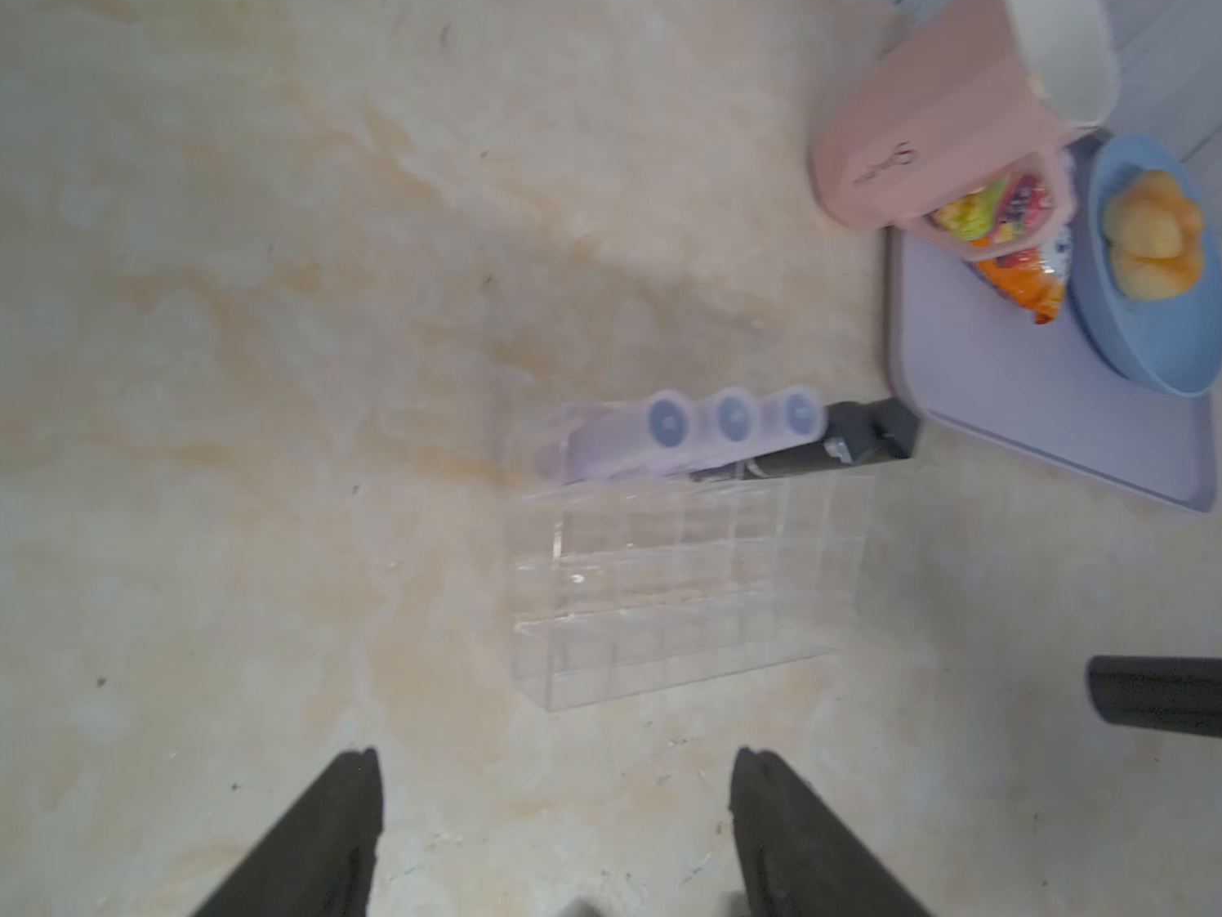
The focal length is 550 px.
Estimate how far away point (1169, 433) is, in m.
0.45
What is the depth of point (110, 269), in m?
0.19
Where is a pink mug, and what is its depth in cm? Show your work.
Location: (992, 87)
Edges: (909, 37), (1069, 218)
Apparent span = sqrt((1069 - 909)**2 + (218 - 37)**2) = 242 px
Real span ~ 10.5 cm
Distance from the camera = focal length * real span / apparent span = 550 * 10.5 / 242 = 23.9 cm
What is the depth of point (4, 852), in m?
0.16
